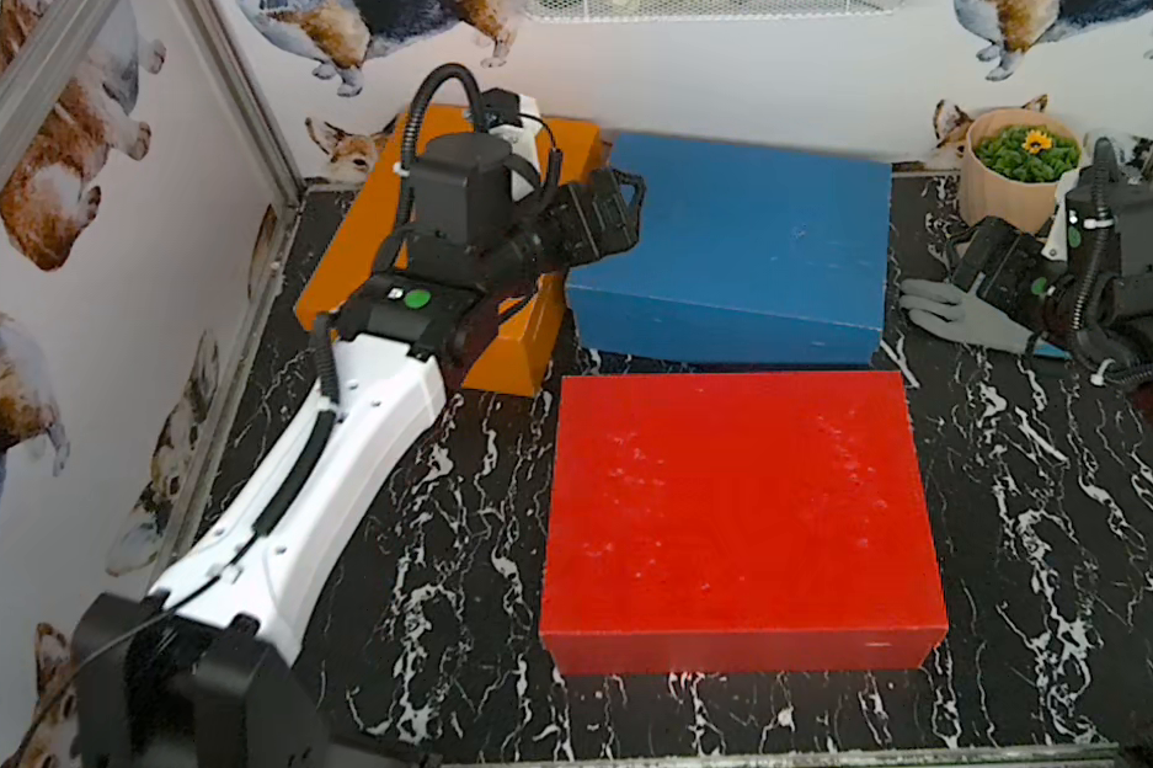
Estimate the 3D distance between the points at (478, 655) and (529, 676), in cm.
5.4
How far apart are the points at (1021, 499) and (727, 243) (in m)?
0.41
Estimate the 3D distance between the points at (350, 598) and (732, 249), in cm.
52.1
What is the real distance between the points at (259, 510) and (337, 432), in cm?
5.4
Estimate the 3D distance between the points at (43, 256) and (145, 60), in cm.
26.6
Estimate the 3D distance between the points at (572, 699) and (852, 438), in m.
0.34
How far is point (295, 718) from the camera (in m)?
0.44
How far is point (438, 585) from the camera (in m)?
0.89
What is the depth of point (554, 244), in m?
0.70
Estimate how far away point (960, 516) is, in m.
0.94
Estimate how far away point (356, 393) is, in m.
0.52
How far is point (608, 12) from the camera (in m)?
0.93
